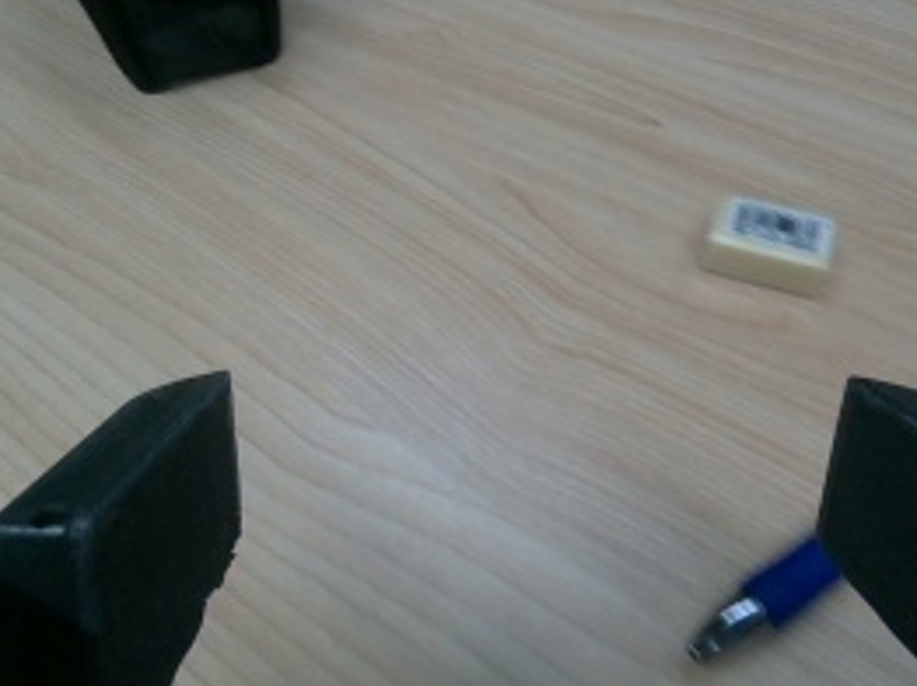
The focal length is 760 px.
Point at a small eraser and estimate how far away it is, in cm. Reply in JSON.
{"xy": [771, 243], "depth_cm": 20.6}
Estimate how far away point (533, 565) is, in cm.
16.5
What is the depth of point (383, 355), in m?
0.203
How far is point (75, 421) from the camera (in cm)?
19.3
